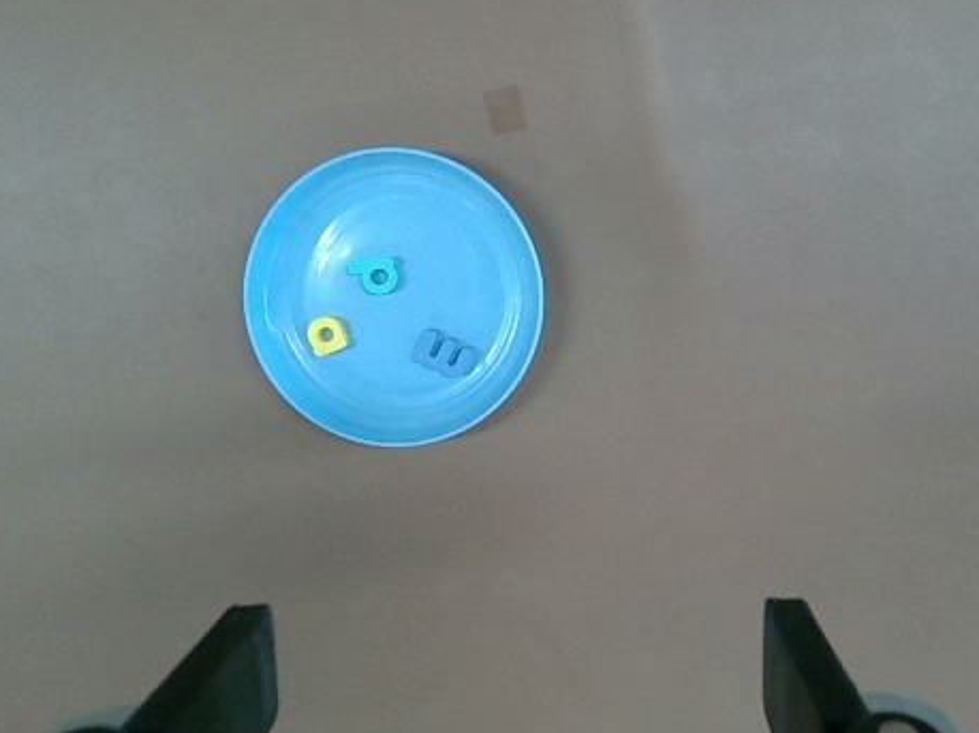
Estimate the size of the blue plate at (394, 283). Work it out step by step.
Physical size ≈ 19.9 cm
Edge pixels: (393, 148), (393, 445)
Apparent size = 445 − 148 = 297 px
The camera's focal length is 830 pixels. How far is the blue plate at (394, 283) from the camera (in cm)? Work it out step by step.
Depth = focal length × physical size ÷ apparent size = 830 × 19.9 ÷ 297 = 55.6 cm
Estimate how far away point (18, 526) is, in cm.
58.5
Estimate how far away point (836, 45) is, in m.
0.55
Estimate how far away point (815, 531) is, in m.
0.58
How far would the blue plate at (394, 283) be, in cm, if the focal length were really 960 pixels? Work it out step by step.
Depth = focal length × physical size ÷ apparent size = 960 × 19.9 ÷ 297 = 64.3 cm
